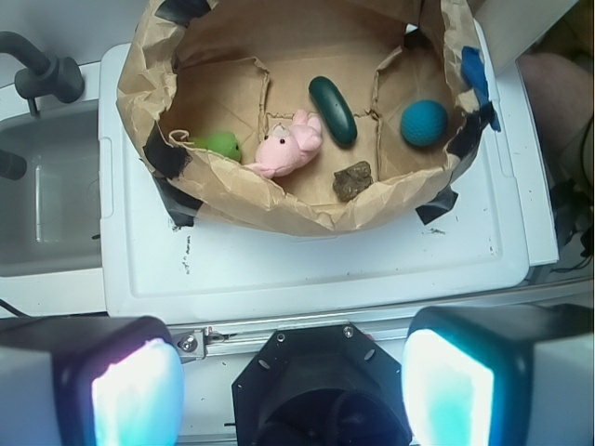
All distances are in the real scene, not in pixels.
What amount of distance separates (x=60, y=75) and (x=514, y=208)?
0.49 metres

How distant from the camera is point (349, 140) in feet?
0.94

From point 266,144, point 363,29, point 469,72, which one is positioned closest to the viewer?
point 469,72

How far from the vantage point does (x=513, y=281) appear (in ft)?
0.92

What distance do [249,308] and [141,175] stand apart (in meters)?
0.17

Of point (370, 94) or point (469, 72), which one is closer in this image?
point (469, 72)

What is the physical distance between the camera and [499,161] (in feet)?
0.97

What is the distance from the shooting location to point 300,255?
29.2 centimetres

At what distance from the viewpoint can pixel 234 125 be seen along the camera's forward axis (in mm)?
306

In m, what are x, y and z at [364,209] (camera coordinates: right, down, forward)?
(0.048, -0.011, 0.181)

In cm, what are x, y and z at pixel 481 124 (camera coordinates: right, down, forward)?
(12.3, -6.4, 18.3)

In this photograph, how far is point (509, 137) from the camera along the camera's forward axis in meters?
0.30

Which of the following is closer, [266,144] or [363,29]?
[266,144]

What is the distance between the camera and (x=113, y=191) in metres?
0.31

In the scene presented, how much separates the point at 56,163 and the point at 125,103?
197mm

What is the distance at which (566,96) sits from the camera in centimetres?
44.6

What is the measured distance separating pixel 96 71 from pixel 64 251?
206 millimetres

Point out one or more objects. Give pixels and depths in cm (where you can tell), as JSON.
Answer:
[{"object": "paper nest", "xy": [232, 200]}, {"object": "white table", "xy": [307, 261], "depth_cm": 29.1}]
